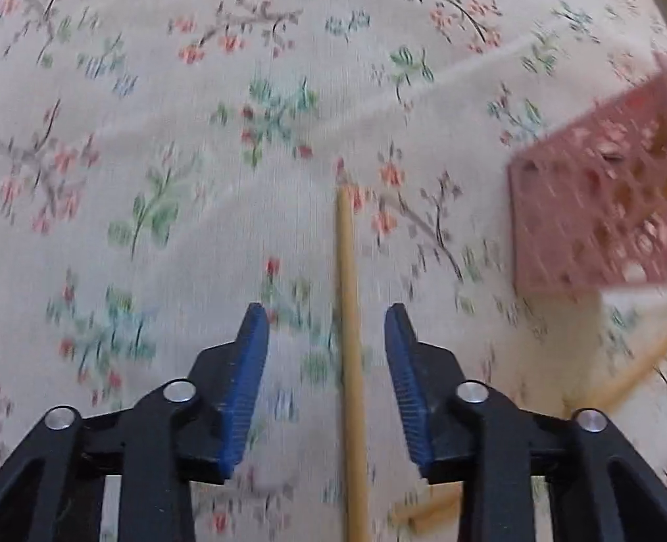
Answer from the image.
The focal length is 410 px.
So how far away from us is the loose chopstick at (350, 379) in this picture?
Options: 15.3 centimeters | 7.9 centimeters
15.3 centimeters
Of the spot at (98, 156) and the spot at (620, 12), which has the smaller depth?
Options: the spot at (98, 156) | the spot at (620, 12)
the spot at (98, 156)
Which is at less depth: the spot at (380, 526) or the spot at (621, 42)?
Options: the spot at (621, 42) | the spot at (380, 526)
the spot at (380, 526)
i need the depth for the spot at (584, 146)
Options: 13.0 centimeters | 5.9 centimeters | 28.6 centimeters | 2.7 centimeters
13.0 centimeters
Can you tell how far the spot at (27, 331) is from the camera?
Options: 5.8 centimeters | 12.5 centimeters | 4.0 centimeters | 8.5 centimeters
12.5 centimeters
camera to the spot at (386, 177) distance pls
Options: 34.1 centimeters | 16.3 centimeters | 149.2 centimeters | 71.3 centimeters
16.3 centimeters
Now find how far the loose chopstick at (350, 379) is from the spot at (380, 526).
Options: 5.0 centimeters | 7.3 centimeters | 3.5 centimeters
7.3 centimeters
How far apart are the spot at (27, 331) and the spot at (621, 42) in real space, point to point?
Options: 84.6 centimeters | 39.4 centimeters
39.4 centimeters
